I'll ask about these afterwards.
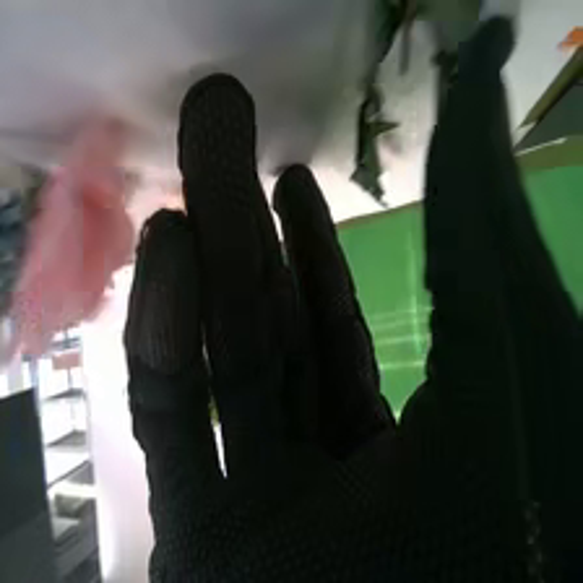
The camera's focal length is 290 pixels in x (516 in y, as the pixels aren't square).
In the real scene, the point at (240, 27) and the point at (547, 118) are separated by 172 mm, point to point.
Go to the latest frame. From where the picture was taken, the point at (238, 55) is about 80 mm away.
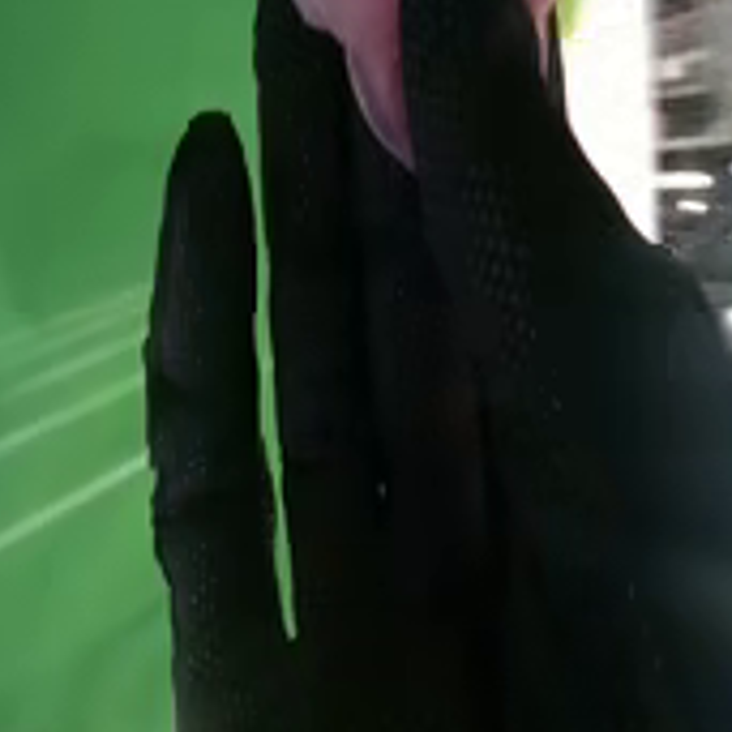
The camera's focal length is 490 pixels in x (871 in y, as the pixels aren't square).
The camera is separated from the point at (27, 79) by 349 mm.
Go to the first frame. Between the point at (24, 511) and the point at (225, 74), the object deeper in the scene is the point at (24, 511).
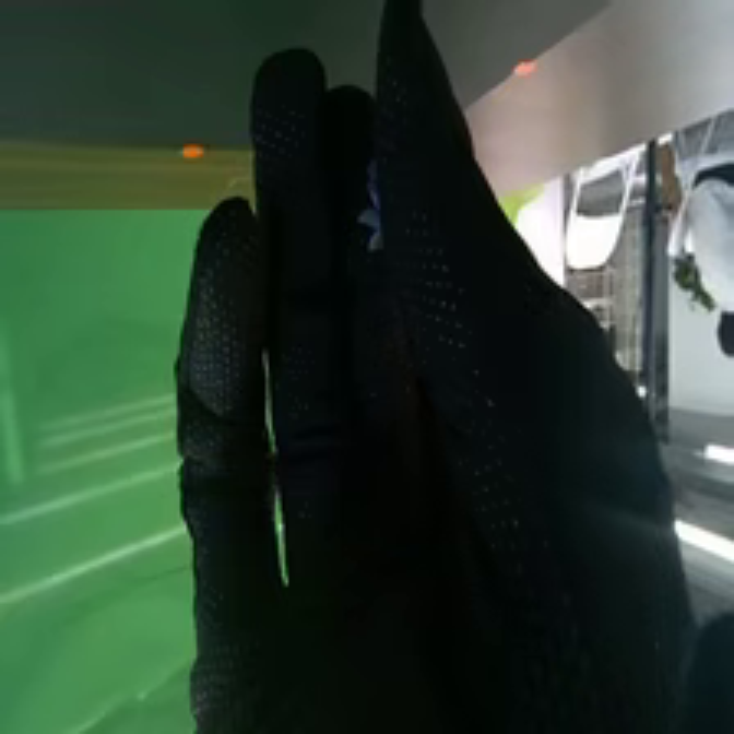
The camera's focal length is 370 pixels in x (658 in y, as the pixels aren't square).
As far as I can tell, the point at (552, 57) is 194 mm from the camera.
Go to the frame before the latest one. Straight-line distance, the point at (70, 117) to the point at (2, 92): 38 mm.
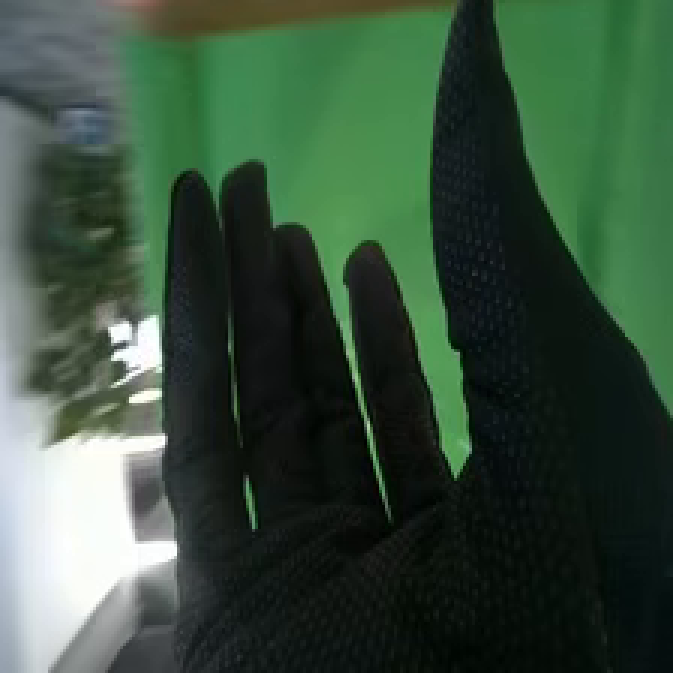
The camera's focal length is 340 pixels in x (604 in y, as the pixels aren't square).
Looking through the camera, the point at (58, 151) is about 2381 mm away.
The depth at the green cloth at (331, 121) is 428 mm.
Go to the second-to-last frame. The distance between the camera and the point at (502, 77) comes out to 206 mm.
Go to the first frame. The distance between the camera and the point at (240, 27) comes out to 74 mm.
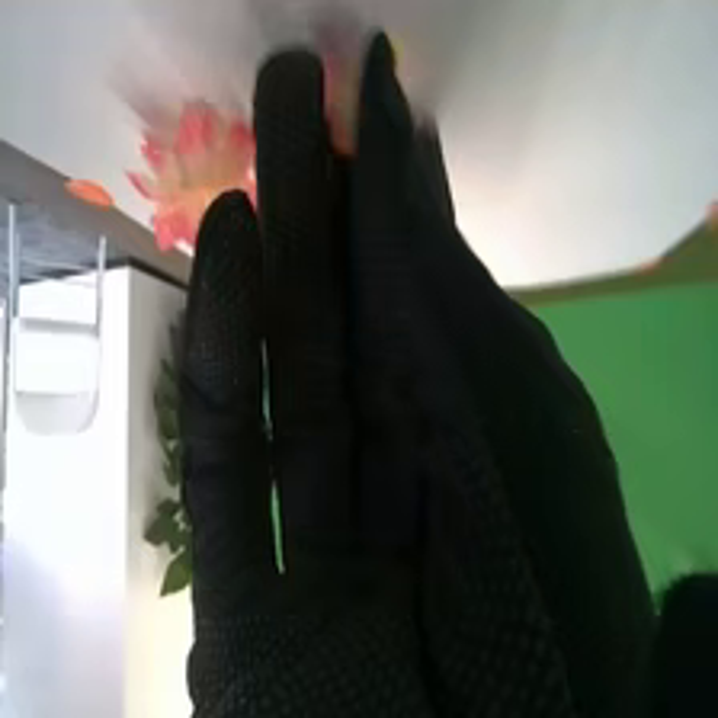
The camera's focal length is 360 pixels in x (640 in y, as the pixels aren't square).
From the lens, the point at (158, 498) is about 2662 mm away.
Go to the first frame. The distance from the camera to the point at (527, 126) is 161 mm.
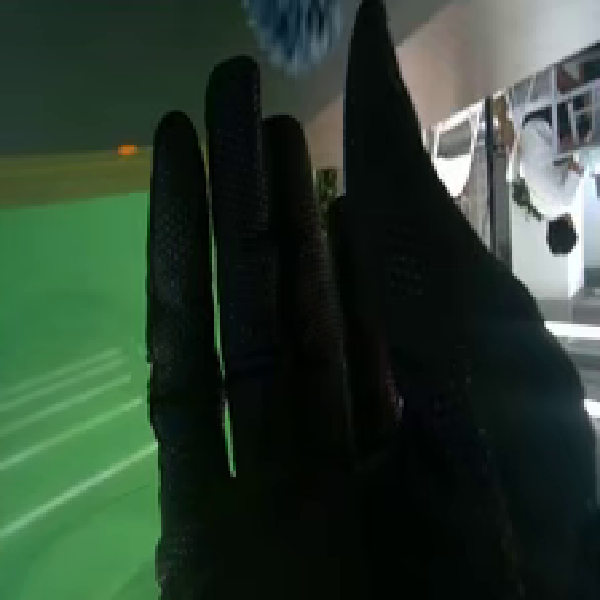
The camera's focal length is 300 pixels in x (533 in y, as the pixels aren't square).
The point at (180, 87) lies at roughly 178 mm from the camera.
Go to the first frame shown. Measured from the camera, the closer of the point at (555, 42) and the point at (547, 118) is the point at (555, 42).
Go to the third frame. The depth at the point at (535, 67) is 202 mm.
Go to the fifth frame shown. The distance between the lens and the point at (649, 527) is 340 mm.
